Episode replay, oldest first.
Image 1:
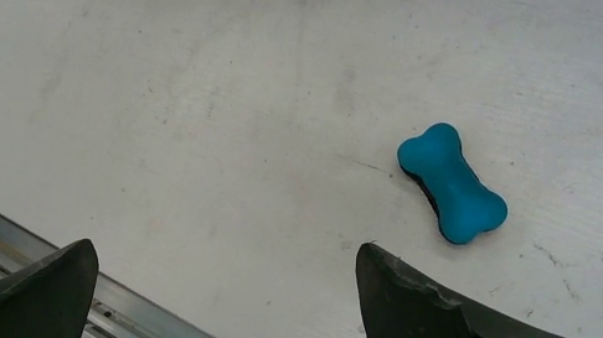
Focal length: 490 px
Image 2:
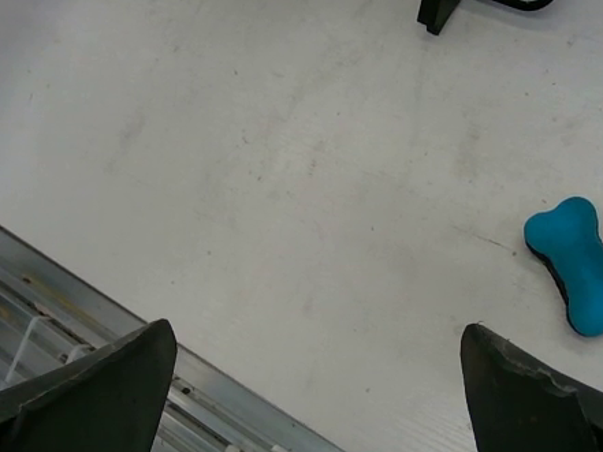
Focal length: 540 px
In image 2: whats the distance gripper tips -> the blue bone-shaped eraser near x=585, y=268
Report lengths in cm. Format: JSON {"answer_cm": 18.9}
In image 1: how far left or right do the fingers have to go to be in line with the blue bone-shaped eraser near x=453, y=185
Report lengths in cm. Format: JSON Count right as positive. {"right_cm": 13.0}
